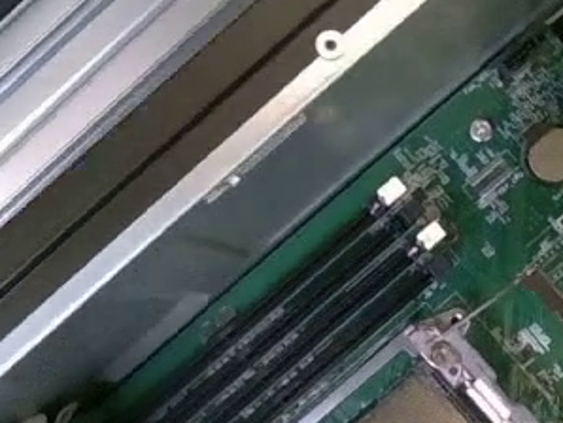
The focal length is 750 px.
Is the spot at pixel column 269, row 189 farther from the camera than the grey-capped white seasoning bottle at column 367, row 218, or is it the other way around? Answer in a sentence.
I don't see the grey-capped white seasoning bottle anywhere in the frame.
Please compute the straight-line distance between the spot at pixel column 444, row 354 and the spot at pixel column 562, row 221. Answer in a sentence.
As the crow flies, the spot at pixel column 444, row 354 to the spot at pixel column 562, row 221 is 0.065 m.
